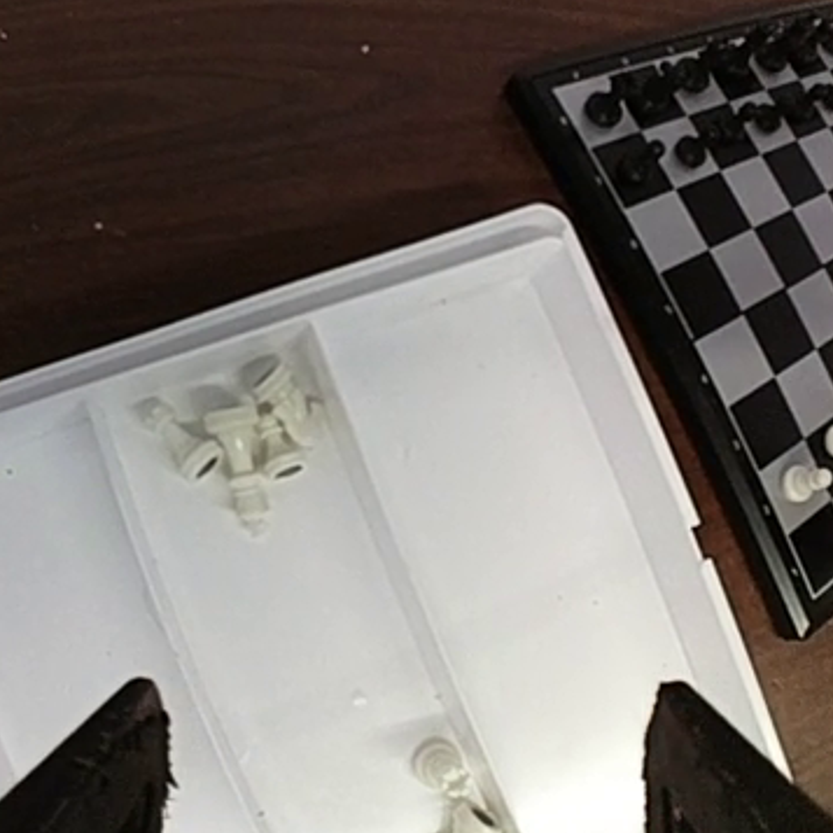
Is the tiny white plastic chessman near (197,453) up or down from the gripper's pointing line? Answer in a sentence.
Move the gripper down.

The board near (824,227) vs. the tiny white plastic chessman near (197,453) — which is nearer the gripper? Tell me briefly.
The tiny white plastic chessman.

